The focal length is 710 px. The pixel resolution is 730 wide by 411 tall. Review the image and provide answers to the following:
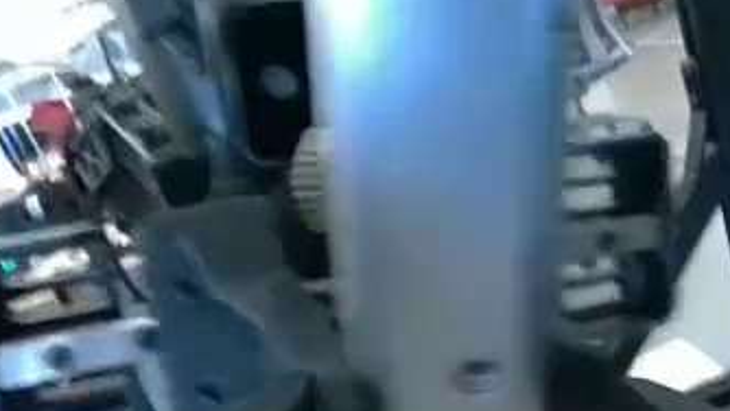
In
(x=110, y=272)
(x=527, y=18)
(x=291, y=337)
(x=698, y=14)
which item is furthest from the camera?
(x=698, y=14)

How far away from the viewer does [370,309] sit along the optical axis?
4.21 inches

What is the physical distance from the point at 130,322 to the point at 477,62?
119mm

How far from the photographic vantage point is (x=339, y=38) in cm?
9.6

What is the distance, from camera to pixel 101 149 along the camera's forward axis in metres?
0.46

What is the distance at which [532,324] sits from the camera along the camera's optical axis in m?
0.10

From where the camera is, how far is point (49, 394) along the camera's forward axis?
0.575 feet

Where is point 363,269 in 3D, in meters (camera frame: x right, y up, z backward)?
(0.000, -0.010, -0.105)

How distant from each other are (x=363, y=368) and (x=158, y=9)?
0.529 feet

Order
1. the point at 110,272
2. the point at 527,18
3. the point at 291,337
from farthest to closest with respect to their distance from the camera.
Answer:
the point at 110,272
the point at 291,337
the point at 527,18

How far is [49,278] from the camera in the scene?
0.585ft

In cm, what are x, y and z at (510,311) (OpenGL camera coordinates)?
(2.1, -1.5, -10.1)

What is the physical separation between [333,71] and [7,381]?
0.409 feet

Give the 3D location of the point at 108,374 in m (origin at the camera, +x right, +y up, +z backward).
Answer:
(-0.064, -0.043, -0.178)

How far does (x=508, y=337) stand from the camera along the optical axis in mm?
103

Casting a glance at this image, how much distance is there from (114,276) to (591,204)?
0.13 metres

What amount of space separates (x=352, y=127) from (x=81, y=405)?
0.12 metres

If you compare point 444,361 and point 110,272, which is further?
point 110,272

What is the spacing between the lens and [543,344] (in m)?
0.10

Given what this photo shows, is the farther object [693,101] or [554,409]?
[693,101]

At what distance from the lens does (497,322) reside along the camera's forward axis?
102 mm

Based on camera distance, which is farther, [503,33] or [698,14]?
[698,14]

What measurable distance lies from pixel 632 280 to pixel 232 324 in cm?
11.5
